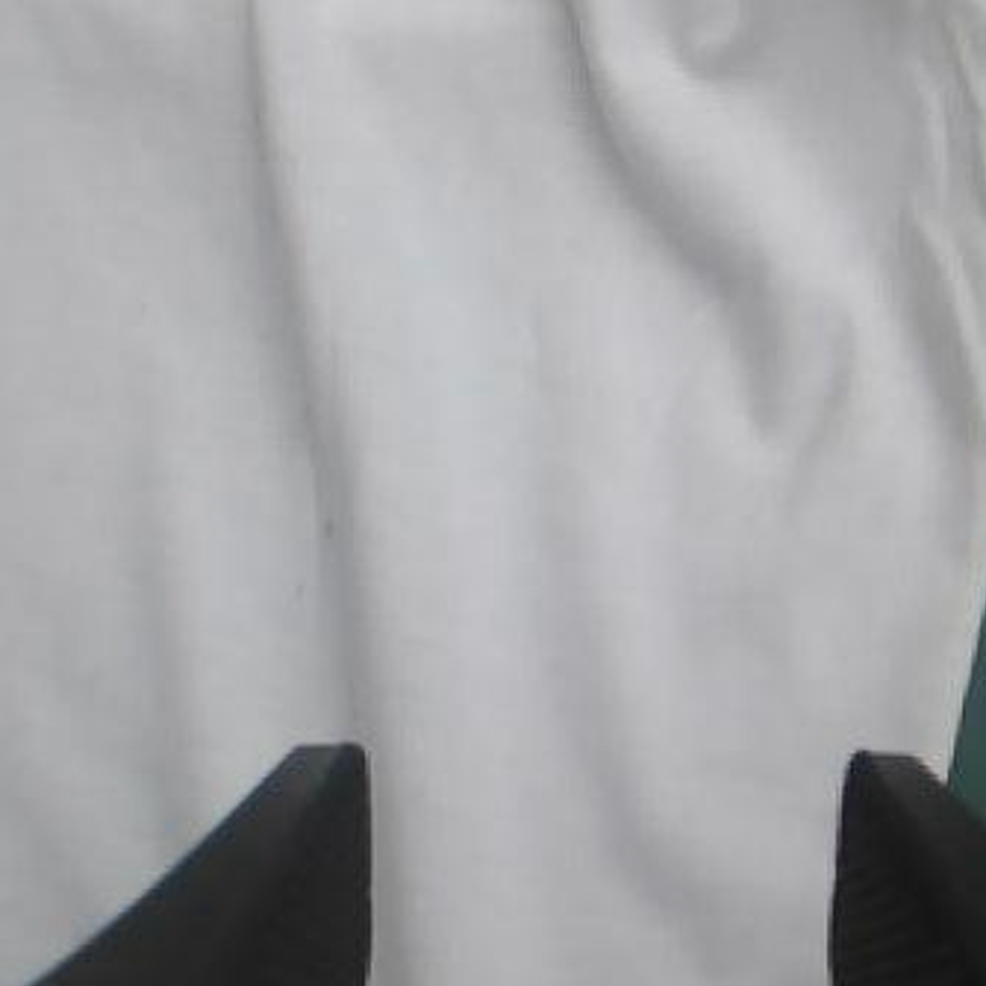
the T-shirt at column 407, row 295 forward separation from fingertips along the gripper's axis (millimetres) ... 206
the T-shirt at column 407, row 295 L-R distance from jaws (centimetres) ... left by 4.1
